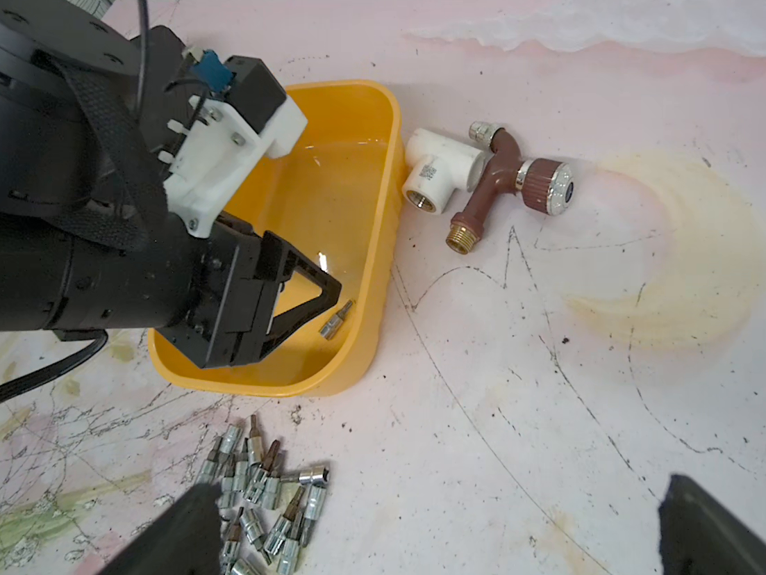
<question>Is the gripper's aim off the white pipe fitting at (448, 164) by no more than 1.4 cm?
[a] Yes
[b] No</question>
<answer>[b]</answer>
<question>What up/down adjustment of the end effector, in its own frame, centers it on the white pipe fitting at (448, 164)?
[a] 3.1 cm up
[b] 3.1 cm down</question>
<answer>[b]</answer>
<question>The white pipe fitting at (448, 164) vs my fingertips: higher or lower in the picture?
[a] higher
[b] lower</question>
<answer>[a]</answer>
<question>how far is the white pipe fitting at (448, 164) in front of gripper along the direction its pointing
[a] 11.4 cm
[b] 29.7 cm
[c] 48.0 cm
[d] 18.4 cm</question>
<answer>[b]</answer>
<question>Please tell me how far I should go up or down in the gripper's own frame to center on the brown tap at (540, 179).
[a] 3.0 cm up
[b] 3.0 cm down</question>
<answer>[b]</answer>
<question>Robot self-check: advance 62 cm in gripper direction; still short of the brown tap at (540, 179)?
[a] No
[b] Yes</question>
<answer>[a]</answer>
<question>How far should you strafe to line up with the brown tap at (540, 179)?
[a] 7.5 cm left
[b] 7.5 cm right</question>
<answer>[b]</answer>
